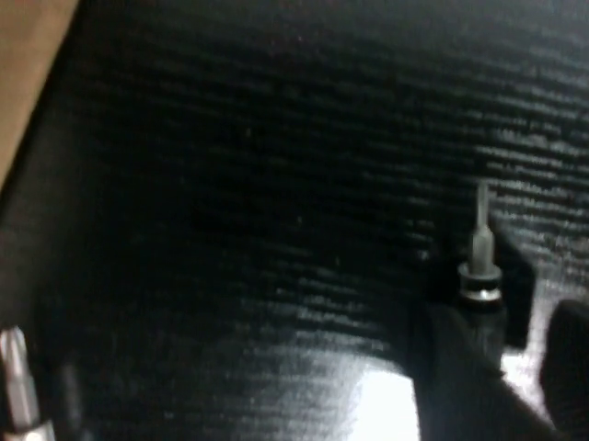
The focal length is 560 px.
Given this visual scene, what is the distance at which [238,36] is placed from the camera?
0.308ft

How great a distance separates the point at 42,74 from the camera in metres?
0.089

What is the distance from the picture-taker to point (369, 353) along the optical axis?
0.379 feet

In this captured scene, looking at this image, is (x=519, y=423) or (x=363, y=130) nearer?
(x=519, y=423)

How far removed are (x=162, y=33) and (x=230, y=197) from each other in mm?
30

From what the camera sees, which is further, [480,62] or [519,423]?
[480,62]

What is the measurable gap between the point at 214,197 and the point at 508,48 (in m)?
0.061

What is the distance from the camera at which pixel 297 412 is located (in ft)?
0.382

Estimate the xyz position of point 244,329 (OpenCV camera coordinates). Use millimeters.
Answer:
(-9, 19, 109)

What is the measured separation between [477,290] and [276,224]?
0.132 feet

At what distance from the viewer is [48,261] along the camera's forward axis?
0.098m

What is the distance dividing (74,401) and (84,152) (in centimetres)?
4.7

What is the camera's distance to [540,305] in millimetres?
119

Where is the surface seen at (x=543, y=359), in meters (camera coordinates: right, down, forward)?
(0.053, 0.027, 0.118)

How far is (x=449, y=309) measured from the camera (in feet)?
0.353

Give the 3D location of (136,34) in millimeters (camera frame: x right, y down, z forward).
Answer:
(-25, -32, 91)

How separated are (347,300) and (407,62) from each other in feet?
0.153

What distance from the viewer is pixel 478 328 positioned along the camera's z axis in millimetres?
107

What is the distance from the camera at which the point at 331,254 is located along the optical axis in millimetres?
108

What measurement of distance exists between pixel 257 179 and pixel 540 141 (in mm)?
56
